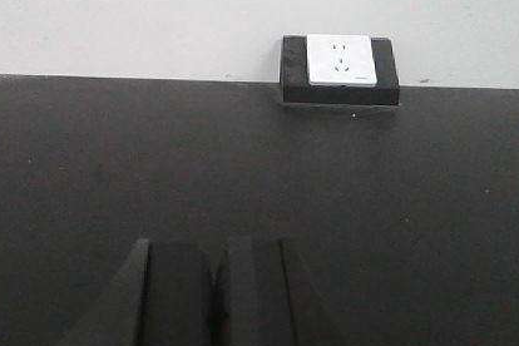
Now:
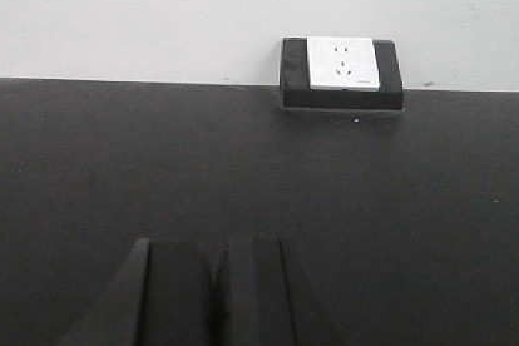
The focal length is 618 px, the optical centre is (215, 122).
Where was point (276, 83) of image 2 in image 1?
[276, 79]
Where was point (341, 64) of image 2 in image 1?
[339, 61]
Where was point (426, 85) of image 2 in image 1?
[422, 82]
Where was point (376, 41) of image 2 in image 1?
[374, 39]
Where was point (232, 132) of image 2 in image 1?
[233, 126]
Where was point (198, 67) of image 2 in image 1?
[200, 64]
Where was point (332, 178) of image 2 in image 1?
[330, 170]
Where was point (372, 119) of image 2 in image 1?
[369, 115]
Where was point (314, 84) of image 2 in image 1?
[313, 80]
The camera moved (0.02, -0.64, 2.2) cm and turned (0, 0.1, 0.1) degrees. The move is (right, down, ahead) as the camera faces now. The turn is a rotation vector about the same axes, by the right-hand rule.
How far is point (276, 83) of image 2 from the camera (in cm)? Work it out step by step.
In image 1: (276, 79)
Lens distortion: small
Without the rotation = (276, 79) rotated by (0, -0.1, -0.1) degrees = (275, 79)
Parallax in y = 79 − 83 = -4 px, too small to triangulate
Depth by eye ≈ 82.6 cm
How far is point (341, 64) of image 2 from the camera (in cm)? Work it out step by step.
In image 1: (339, 61)
Lens distortion: small
Without the rotation = (339, 61) rotated by (0, -0.1, -0.1) degrees = (338, 61)
Parallax in x = 338 − 341 = -3 px, too small to triangulate
Depth by eye ≈ 76.2 cm
